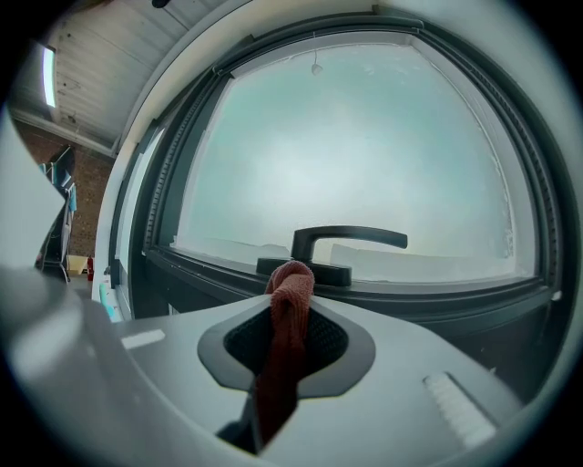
### Range to point x=309, y=188? Reply in plain English.
Maybe 20.7 centimeters.

### Range to point x=230, y=163? Reply in plain English.
Maybe 28.7 centimeters.

### Range to point x=377, y=140? Reply in plain English.
Maybe 17.8 centimeters.

### Range to point x=225, y=246? Reply in plain English.
Maybe 25.1 centimeters.

### Range to point x=307, y=226? Reply in plain English.
Maybe 19.8 centimeters.

### Range to point x=377, y=152? Reply in plain English.
Maybe 17.7 centimeters.

### depth of point x=271, y=268
Reply in plain English.
Maybe 16.4 centimeters.

